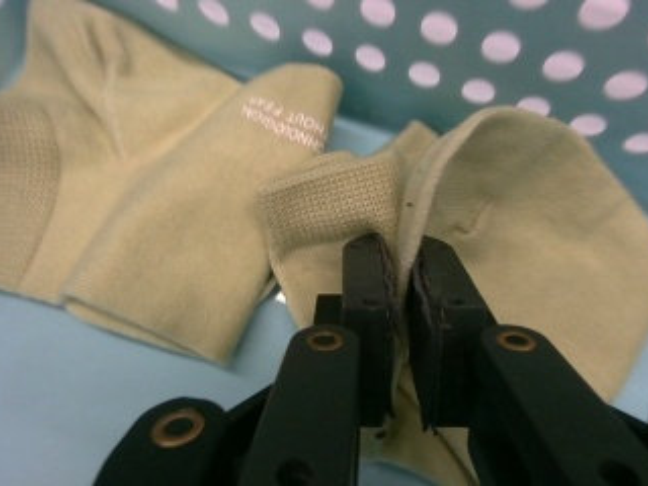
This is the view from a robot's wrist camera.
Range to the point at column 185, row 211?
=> 10.6 centimetres.
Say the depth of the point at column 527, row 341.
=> 6.4 centimetres.
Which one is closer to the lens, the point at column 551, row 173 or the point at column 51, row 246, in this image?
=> The point at column 551, row 173.
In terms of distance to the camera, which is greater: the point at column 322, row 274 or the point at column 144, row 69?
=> The point at column 144, row 69.
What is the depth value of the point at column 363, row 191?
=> 8.4 centimetres.
